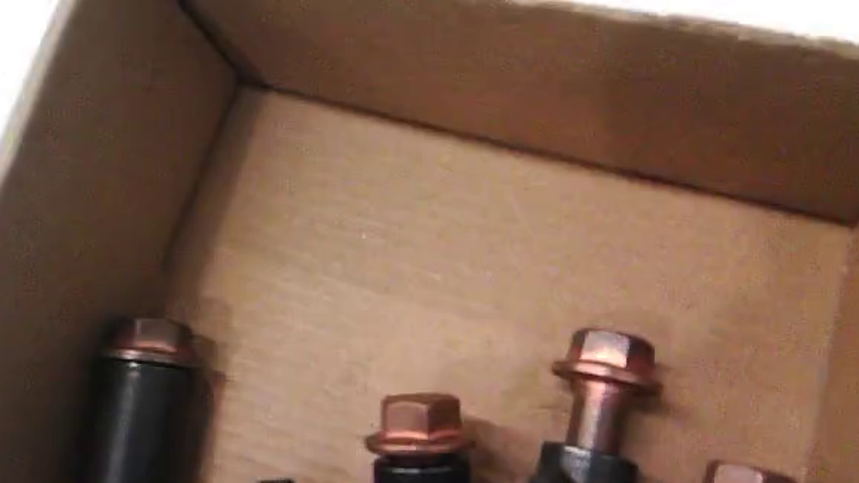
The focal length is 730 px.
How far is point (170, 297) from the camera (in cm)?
16.1
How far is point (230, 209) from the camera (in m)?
0.161
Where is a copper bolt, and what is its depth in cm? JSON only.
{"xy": [607, 365], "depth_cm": 12.6}
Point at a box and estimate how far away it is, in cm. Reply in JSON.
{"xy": [385, 197], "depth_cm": 15.8}
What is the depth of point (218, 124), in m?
0.164
